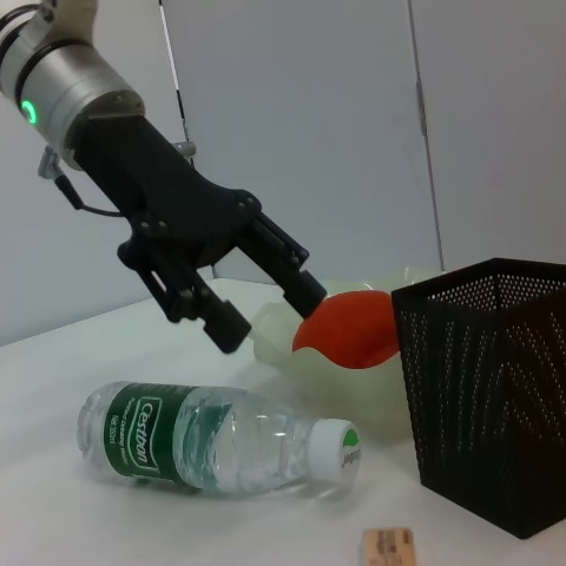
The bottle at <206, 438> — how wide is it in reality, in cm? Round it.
6

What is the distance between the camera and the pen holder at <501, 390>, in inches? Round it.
12

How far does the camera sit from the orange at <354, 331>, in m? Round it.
0.51

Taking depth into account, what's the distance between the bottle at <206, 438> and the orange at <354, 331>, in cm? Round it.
18

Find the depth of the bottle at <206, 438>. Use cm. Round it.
37

